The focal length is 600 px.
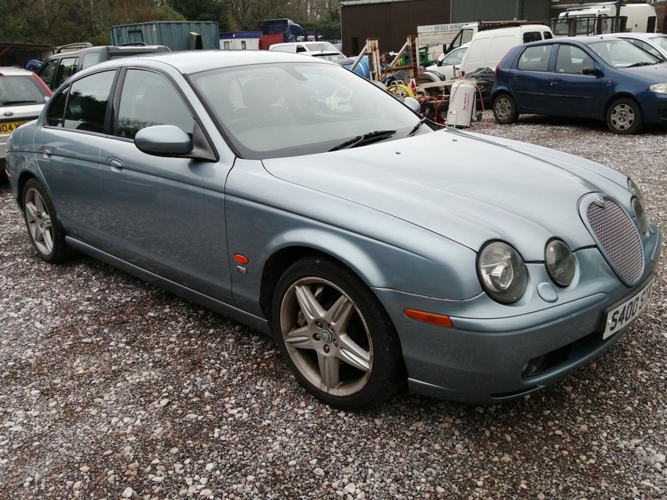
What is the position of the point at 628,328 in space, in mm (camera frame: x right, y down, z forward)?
(1374, 364, 2795)

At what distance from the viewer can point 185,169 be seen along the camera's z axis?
319 centimetres

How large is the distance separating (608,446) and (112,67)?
12.0 feet

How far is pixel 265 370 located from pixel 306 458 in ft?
2.50

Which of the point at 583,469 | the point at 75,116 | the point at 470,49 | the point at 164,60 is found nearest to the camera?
the point at 583,469

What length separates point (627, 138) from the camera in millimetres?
9594

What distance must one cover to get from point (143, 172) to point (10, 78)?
5936mm

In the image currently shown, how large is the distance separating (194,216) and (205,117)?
1.72 ft

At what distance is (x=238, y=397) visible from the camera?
295 cm

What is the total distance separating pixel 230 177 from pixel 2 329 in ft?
6.81

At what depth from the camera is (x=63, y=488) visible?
2.41 metres

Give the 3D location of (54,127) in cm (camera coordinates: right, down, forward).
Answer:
(-210, -92, 453)

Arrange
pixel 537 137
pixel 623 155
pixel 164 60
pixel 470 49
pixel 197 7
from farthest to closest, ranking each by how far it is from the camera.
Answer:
1. pixel 197 7
2. pixel 470 49
3. pixel 537 137
4. pixel 623 155
5. pixel 164 60

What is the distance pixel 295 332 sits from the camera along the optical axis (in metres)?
2.85

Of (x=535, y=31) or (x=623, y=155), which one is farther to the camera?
(x=535, y=31)

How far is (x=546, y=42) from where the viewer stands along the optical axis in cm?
1099

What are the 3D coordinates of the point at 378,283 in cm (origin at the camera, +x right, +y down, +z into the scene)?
(18, 13, 238)

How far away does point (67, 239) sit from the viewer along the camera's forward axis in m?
4.62

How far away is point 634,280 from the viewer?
2572 mm

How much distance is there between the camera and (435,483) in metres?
2.31

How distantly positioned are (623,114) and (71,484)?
9.95 m

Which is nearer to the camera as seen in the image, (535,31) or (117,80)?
(117,80)

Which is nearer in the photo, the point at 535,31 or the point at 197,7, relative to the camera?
the point at 535,31
